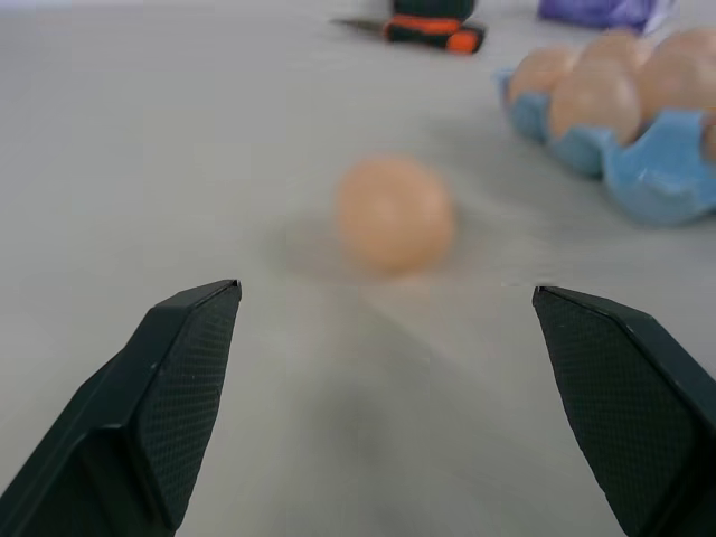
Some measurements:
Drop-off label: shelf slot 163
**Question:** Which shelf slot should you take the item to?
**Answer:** The item should go to shelf slot 163.

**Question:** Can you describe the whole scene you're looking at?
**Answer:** I see a pale, greyish surface with a single brown egg between the two dark jaws of my gripper. To the right is a blue carton holding more brown eggs. Toward the back are a black and orange tool and part of something purple.

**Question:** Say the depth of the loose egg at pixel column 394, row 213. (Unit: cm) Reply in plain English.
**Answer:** From the lens, the loose egg at pixel column 394, row 213 is about 15.3 centimetres away.

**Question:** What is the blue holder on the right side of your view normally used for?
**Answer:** It is normally used to hold eggs and keep them from rolling or breaking.

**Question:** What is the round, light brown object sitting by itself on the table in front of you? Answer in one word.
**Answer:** Egg

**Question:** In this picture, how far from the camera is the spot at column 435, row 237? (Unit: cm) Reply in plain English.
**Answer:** From the viewpoint of this photo, the spot at column 435, row 237 is 15.6 centimetres away.

